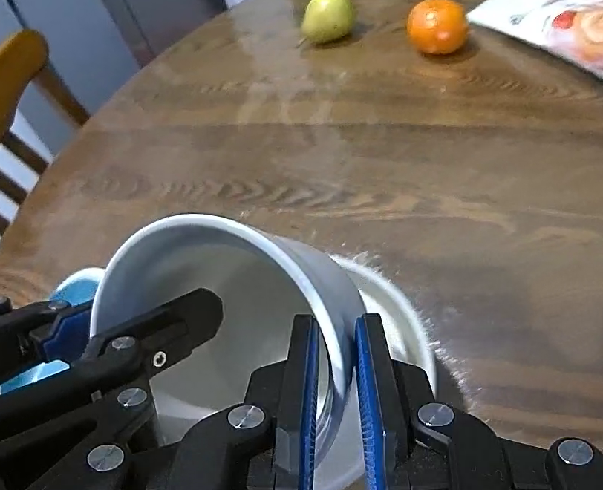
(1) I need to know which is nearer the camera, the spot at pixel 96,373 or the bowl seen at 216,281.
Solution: the spot at pixel 96,373
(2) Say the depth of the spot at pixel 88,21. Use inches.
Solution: Approximately 42.9 inches.
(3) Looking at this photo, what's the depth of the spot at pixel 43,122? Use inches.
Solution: It's roughly 63.5 inches from the lens.
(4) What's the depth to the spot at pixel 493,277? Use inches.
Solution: The spot at pixel 493,277 sits about 10.3 inches away.
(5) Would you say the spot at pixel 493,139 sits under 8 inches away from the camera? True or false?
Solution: false
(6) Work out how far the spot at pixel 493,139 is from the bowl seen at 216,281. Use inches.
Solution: Estimated: 10.2 inches.
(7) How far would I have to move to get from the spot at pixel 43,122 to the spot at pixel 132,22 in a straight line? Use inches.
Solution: About 30.1 inches.
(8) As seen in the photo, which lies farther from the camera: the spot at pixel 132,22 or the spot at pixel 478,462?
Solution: That would be the spot at pixel 132,22.
